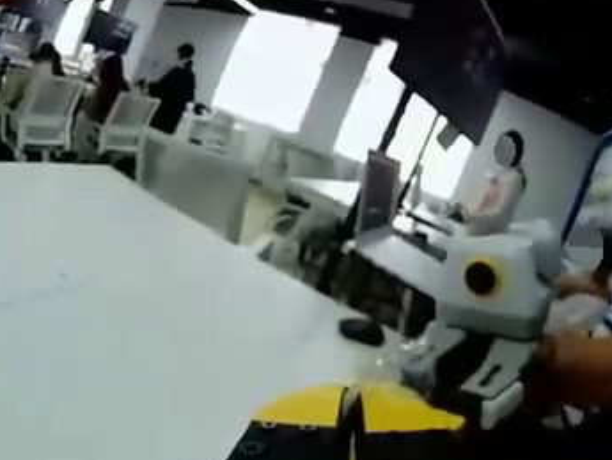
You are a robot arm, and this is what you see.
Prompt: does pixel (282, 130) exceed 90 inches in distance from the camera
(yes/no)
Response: Yes.

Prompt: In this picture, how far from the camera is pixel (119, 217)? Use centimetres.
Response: 82.3

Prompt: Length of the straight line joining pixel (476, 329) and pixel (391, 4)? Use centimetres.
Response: 429.1

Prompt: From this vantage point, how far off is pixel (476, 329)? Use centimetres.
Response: 23.5

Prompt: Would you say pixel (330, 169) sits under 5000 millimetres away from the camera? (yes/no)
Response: Yes.

